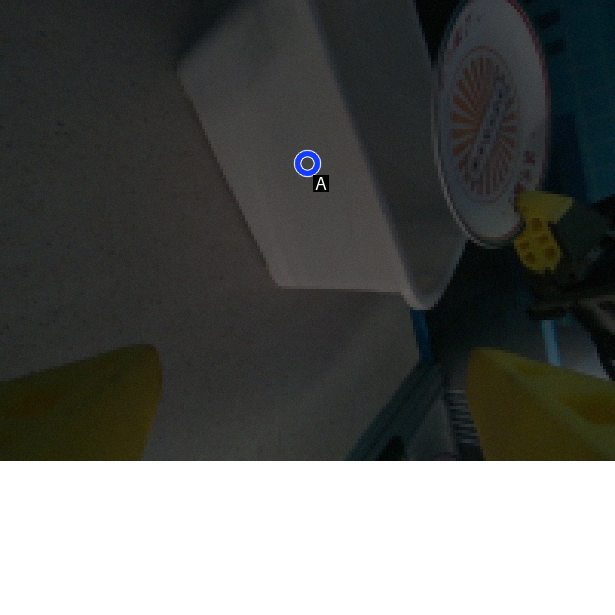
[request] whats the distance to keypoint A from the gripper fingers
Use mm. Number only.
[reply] 239
